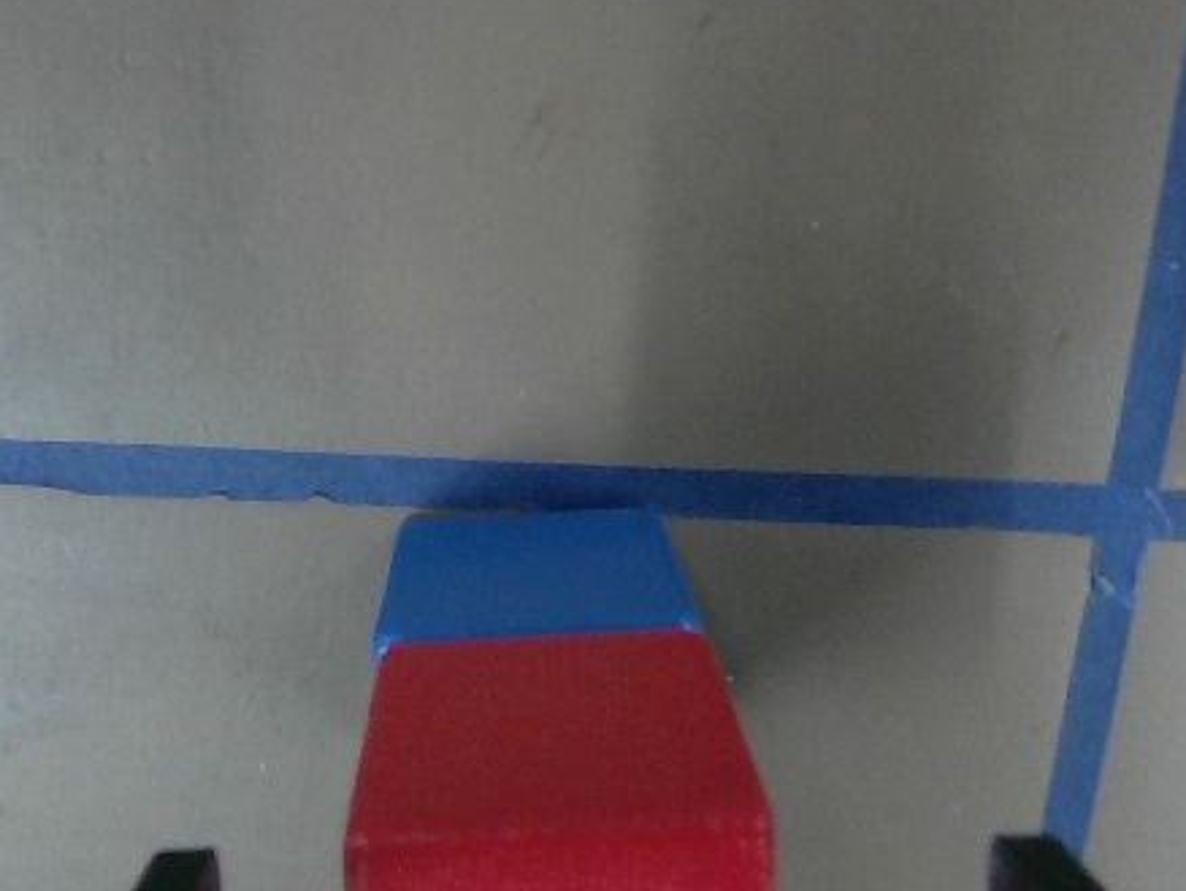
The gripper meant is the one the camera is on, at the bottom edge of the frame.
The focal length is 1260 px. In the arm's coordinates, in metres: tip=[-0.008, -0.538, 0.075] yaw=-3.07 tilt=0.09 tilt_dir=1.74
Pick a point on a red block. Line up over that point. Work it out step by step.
Red block: at (559, 854)
Where the gripper would land: (596, 870)
Offset right in the image ≈ -0.005 m
Offset up in the image ≈ 0.011 m
Image right, in the arm's axes = (cos(yaw), sin(yaw)) = (cos(-3.07), sin(-3.07)) = (-0.997, -0.072)
Image up, in the arm's axes = (-sin(yaw), cos(yaw)) = (0.072, -0.997)
Move = offset right * image right + offset up * image up = -0.005 * (-0.997, -0.072) + 0.011 * (0.072, -0.997) = (0.006, -0.011) m
Goal = tip + move = (-0.008, -0.538) + (0.006, -0.011) = (-0.002, -0.549) m
Distance to move = sqrt(0.006^2 + (-0.011)^2) = 0.013 m
Already lined up (within 0.02 m)? 0.013 < 0.02, so yes
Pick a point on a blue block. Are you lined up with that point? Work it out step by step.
Blue block: at (532, 575)
Where the gripper would land: (596, 870)
Offset right in the image ≈ -0.006 m
Offset up in the image ≈ 0.023 m
Image right, in the arm's axes = (cos(yaw), sin(yaw)) = (cos(-3.07), sin(-3.07)) = (-0.997, -0.072)
Image up, in the arm's axes = (-sin(yaw), cos(yaw)) = (0.072, -0.997)
Move = offset right * image right + offset up * image up = -0.006 * (-0.997, -0.072) + 0.023 * (0.072, -0.997) = (0.008, -0.022) m
Goal = tip + move = (-0.008, -0.538) + (0.008, -0.022) = (0.000, -0.560) m
Distance to move = sqrt(0.008^2 + (-0.022)^2) = 0.023 m
Lined up (within 0.02 m)? 0.023 >= 0.02, so no
